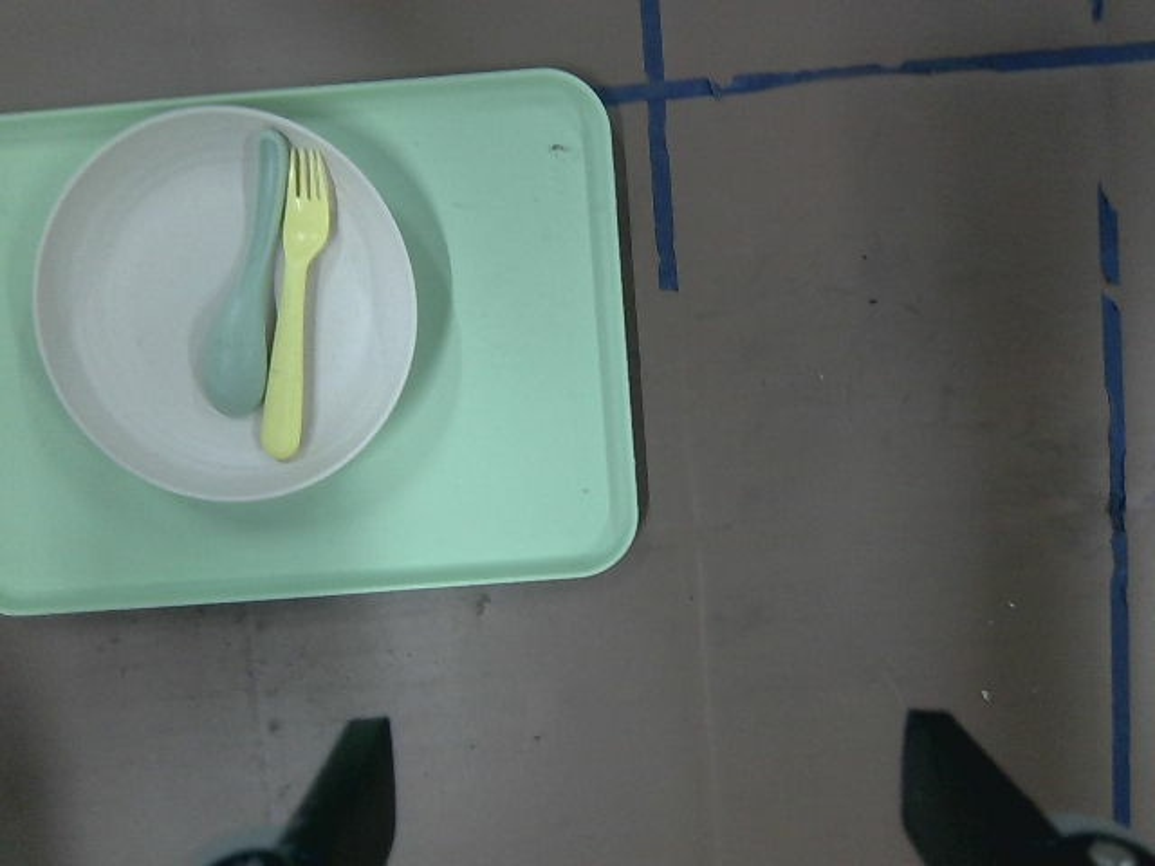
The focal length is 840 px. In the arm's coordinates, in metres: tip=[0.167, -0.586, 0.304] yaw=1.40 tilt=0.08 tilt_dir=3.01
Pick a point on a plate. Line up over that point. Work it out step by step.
Plate: at (141, 248)
Spot straight below the gripper: (611, 530)
Offset right in the image ≈ -0.245 m
Offset up in the image ≈ 0.158 m
Image right, in the arm's axes = (cos(yaw), sin(yaw)) = (cos(1.40), sin(1.40)) = (0.170, 0.985)
Image up, in the arm's axes = (-sin(yaw), cos(yaw)) = (-0.985, 0.170)
Move = offset right · image right + offset up · image up = -0.245 · (0.170, 0.985) + 0.158 · (-0.985, 0.170) = (-0.197, -0.214) m
Goal = tip + move = (0.167, -0.586) + (-0.197, -0.214) = (-0.030, -0.800) m
Length of the move = √((-0.197)² + (-0.214)²) = 0.291 m
Lined up before moving (within 0.02 m)? 0.291 ≥ 0.02, so no
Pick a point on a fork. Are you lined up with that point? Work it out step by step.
Fork: at (307, 197)
Spot straight below the gripper: (611, 530)
Offset right in the image ≈ -0.154 m
Offset up in the image ≈ 0.179 m
Image right, in the arm's axes = (cos(yaw), sin(yaw)) = (cos(1.40), sin(1.40)) = (0.170, 0.985)
Image up, in the arm's axes = (-sin(yaw), cos(yaw)) = (-0.985, 0.170)
Move = offset right · image right + offset up · image up = -0.154 · (0.170, 0.985) + 0.179 · (-0.985, 0.170) = (-0.202, -0.121) m
Goal = tip + move = (0.167, -0.586) + (-0.202, -0.121) = (-0.035, -0.707) m
Length of the move = √((-0.202)² + (-0.121)²) = 0.235 m
Lined up (within 0.02 m)? 0.235 ≥ 0.02, so no
